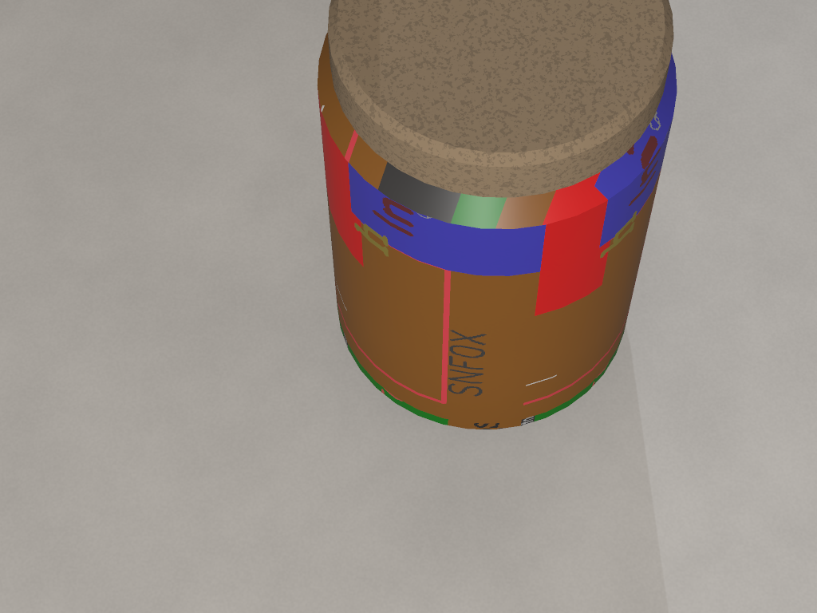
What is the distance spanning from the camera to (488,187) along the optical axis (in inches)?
13.06

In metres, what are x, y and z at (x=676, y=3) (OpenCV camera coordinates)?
(0.079, -0.089, 0.497)

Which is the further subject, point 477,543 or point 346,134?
point 477,543

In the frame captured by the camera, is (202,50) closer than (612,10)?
No

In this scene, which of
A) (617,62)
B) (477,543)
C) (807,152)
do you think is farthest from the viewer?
(807,152)

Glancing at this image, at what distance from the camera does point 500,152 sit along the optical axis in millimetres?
325

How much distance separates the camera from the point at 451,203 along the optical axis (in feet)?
1.11

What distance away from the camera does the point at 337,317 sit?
0.45 m

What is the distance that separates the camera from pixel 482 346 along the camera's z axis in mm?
385

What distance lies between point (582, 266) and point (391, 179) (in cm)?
4.9

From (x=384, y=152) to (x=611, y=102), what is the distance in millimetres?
46

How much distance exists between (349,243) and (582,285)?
0.05 meters

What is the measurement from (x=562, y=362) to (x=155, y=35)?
0.17 metres

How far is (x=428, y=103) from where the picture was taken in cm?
33.0

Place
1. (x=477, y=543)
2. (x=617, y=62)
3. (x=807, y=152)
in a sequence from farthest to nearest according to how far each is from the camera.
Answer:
1. (x=807, y=152)
2. (x=477, y=543)
3. (x=617, y=62)

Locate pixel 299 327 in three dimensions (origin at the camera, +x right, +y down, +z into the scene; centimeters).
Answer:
(-2.9, 0.6, 44.6)

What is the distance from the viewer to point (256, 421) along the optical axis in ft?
1.42

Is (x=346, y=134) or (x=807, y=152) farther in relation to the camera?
(x=807, y=152)

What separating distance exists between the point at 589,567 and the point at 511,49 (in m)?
0.14

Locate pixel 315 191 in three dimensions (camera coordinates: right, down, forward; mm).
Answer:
(-26, -32, 466)

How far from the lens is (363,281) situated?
387mm

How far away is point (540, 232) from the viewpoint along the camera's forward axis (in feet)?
1.12

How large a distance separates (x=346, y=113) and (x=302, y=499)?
0.12 metres
